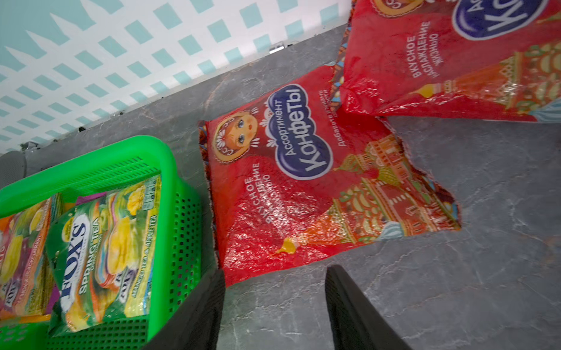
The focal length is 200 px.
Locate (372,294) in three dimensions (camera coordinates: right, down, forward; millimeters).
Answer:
(90, 108, 200)

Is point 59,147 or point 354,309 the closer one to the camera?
point 354,309

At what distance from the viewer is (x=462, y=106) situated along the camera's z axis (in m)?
0.194

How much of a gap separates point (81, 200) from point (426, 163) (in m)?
0.430

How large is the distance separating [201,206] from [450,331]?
295 mm

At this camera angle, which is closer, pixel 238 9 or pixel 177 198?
pixel 177 198

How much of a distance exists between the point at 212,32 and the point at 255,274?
366 mm

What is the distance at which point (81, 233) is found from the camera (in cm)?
23.6

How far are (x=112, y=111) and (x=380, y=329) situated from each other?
63.1 centimetres

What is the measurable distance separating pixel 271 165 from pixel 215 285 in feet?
0.469

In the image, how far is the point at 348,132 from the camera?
23.1 centimetres

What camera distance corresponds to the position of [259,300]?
0.749ft

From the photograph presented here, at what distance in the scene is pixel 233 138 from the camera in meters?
0.245

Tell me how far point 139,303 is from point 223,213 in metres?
0.104

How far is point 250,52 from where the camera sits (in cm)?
38.2

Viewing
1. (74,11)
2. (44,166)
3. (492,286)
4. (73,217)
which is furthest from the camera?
(44,166)

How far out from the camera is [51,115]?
0.458 metres

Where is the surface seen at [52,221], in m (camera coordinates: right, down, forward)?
(-0.292, 0.056, 0.248)

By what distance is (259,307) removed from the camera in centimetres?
22.6

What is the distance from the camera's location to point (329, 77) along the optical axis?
0.260 meters

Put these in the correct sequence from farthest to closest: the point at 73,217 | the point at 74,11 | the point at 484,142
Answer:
the point at 74,11
the point at 73,217
the point at 484,142

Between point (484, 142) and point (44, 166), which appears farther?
point (44, 166)
